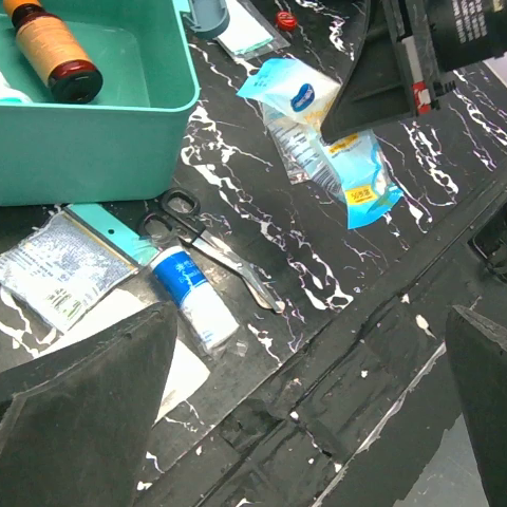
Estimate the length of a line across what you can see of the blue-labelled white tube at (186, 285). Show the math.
Physical size ≈ 8.4 cm
Edges: (164, 252), (223, 342)
Size in the image = sqrt((223 - 164)^2 + (342 - 252)^2) = 108 px
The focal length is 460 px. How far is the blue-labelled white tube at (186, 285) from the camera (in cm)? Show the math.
Distance = focal length * physical size / size in the image = 460 * 8.4 / 108 = 35.8 cm
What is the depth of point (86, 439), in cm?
9.1
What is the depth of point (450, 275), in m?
0.514
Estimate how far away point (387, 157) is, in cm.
54.6
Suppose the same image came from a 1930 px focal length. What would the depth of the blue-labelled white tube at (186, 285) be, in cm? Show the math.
Distance = focal length * physical size / size in the image = 1930 * 8.4 / 108 = 150.1 cm
